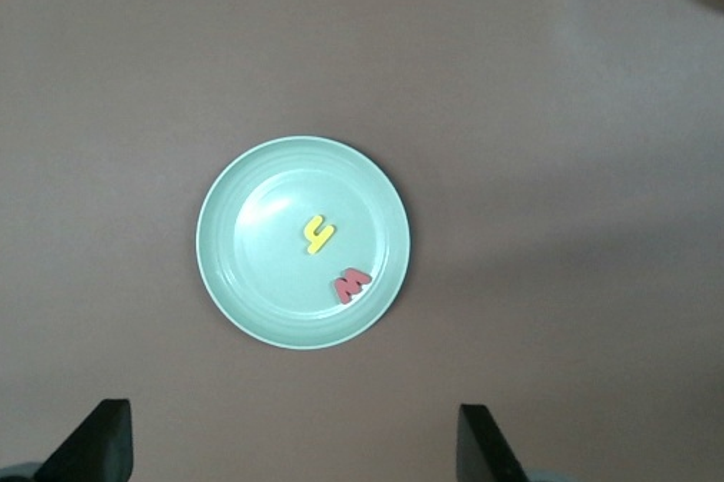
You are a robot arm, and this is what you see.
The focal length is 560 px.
measured fingertip distance to the plate at pixel (302, 233) (centimetres): 37.3
